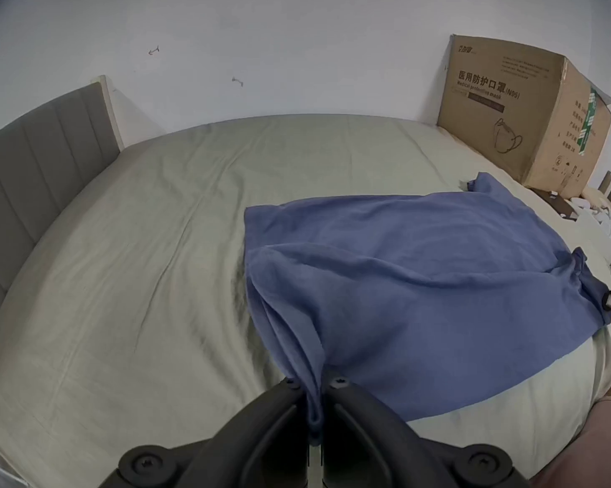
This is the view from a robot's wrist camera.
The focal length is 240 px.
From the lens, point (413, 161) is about 0.548m away.
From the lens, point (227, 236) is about 0.330m away.
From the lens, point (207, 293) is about 0.258m away.
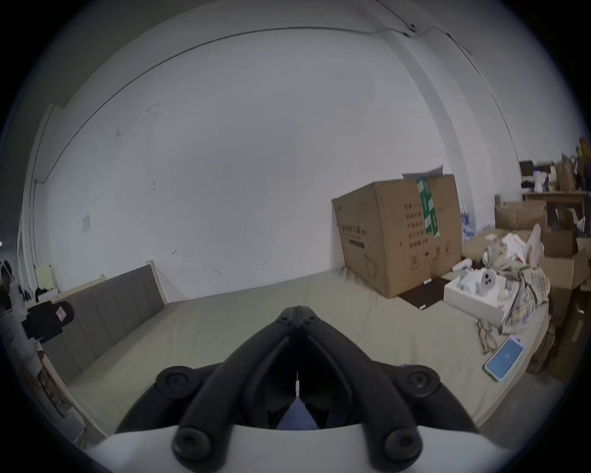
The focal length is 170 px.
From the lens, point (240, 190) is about 1.163m away.
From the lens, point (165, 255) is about 1.146m away.
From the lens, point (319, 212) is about 1.223m away.
